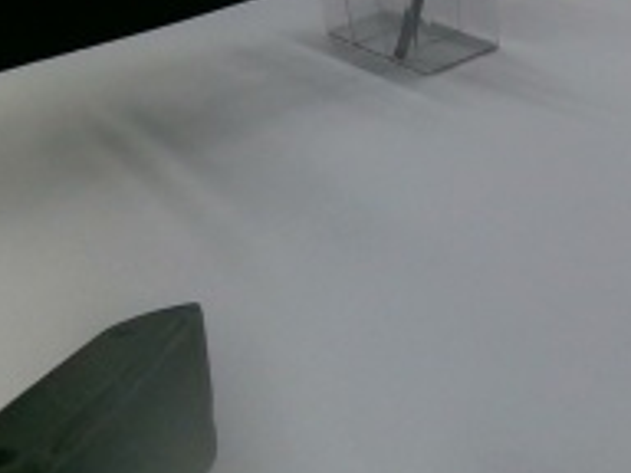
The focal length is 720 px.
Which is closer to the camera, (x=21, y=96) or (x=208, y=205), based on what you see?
(x=208, y=205)

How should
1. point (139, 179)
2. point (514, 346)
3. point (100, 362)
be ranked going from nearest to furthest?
point (100, 362), point (514, 346), point (139, 179)

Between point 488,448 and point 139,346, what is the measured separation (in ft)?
0.45

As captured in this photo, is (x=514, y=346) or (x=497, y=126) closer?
(x=514, y=346)

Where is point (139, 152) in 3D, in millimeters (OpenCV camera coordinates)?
(-93, -45, 423)

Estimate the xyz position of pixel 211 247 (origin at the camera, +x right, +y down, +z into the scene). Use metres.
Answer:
(-0.042, 0.005, 0.322)

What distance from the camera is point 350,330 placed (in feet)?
0.83

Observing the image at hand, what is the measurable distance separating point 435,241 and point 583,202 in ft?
0.21

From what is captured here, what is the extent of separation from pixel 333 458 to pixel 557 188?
0.16m

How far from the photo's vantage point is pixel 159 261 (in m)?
0.32

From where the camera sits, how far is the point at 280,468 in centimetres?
20.9

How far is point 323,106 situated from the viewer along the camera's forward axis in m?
0.42

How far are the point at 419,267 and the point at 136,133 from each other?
23.5 centimetres

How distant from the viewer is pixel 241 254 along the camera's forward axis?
31.1 centimetres

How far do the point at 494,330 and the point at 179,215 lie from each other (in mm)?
174

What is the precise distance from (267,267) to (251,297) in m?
0.02

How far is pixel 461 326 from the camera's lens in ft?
0.78

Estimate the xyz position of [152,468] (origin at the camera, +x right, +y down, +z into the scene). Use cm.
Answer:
(-1.7, 2.5, 8.0)

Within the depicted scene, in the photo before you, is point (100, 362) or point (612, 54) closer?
point (100, 362)

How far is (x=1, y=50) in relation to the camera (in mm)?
903

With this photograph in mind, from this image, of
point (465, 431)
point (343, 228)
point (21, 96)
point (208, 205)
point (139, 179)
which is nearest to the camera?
point (465, 431)

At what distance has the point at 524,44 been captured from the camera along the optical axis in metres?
0.44

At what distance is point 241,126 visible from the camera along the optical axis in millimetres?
422
